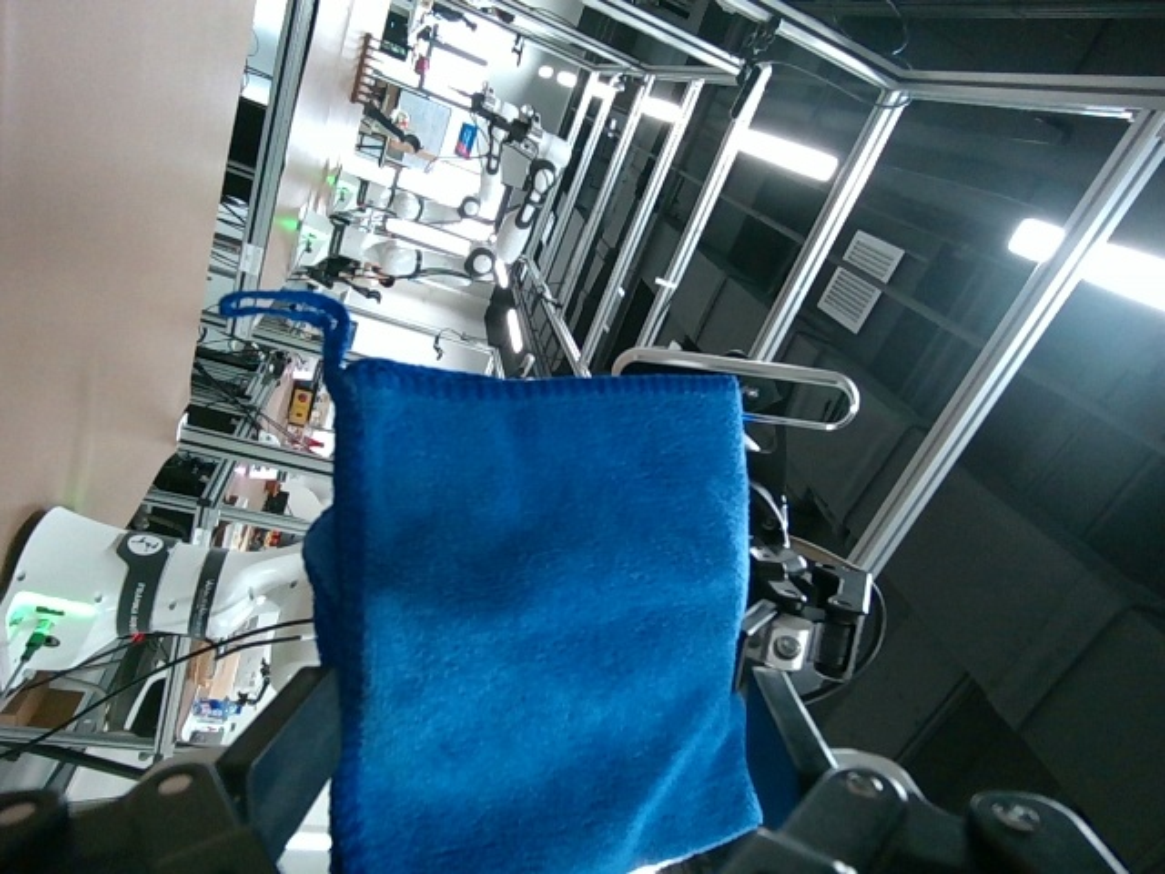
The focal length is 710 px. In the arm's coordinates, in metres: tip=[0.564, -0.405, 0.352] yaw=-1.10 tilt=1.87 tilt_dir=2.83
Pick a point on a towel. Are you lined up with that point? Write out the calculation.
Towel: at (548, 621)
Going straight down, the gripper lands at: (455, 701)
Offset right in the image ~ 0.007 m
Offset up in the image ~ -0.019 m, ignoring height (the point only appears above the landing spot because of the viewpoint)
Image right, in the arm's axes = (cos(yaw), sin(yaw)) = (cos(-1.10), sin(-1.10)) = (0.454, -0.891)
Image up, in the arm's axes = (-sin(yaw), cos(yaw)) = (0.891, 0.454)
Move = offset right * image right + offset up * image up = 0.007 * (0.454, -0.891) + (-0.019) * (0.891, 0.454) = (-0.014, -0.015) m
Goal = tip + move = (0.564, -0.405) + (-0.014, -0.015) = (0.550, -0.420) m
Distance to move = sqrt((-0.014)**2 + (-0.015)**2) = 0.021 m
Lined up (within 0.02 m)? 0.021 >= 0.02, so no
